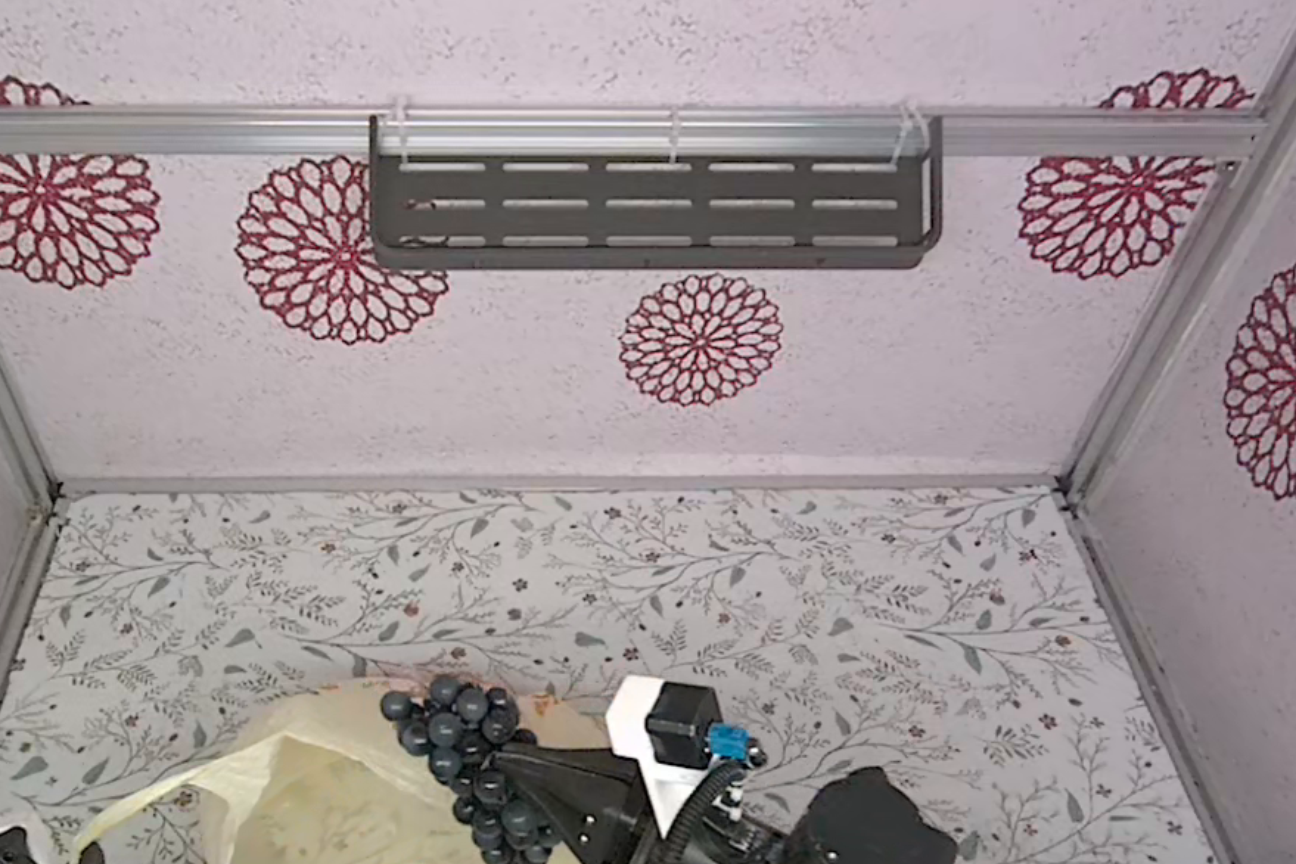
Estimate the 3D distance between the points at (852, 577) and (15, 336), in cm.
89.9
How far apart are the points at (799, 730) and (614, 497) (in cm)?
34.2
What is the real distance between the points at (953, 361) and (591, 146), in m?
0.48
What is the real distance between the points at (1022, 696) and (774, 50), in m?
0.64
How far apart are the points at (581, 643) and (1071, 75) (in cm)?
65.9
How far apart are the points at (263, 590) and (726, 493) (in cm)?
52.1
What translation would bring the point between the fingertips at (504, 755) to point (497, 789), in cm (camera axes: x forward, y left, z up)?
-1.5, 0.4, -1.6
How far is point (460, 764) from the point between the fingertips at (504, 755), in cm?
2.8
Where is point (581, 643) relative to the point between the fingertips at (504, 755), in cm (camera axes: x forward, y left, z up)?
49.6, -7.3, 3.8
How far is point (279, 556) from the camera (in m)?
1.17
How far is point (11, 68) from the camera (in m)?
0.91
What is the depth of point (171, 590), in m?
1.14
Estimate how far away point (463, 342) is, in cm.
114.5
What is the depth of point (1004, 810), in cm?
98.8
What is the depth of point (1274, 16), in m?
0.89
